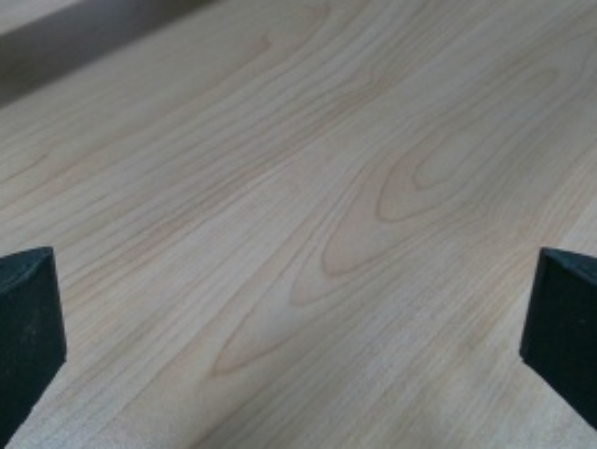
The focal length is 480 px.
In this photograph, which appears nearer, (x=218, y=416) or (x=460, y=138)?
(x=218, y=416)

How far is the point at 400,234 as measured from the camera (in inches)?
10.52

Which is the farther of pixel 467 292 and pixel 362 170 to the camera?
pixel 362 170

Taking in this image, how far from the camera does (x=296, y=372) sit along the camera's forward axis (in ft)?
0.690

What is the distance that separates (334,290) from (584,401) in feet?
0.523

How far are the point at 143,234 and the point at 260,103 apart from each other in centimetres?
14.5

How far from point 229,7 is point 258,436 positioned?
426mm

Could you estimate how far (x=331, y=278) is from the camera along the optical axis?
246mm

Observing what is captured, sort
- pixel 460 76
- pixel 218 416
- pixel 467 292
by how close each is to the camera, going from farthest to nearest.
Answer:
pixel 460 76
pixel 467 292
pixel 218 416

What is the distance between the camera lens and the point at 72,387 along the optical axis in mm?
203

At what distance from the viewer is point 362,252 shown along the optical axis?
258mm

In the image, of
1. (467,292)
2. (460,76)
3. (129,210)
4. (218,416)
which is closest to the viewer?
(218,416)

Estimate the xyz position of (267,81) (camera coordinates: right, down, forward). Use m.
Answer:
(-0.026, -0.113, 0.384)

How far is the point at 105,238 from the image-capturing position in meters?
0.266

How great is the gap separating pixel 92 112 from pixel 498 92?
30.0cm

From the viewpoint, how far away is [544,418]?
7.79 inches

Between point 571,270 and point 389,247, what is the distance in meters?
0.174

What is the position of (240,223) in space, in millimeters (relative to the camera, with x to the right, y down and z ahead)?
(-34, 0, 274)

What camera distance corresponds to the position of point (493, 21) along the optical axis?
44.1 centimetres

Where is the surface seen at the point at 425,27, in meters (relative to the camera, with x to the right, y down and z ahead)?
(0.108, -0.170, 0.438)

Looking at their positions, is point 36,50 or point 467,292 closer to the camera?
point 467,292

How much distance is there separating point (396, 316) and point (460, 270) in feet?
0.147

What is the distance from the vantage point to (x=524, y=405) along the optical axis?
20.1 centimetres
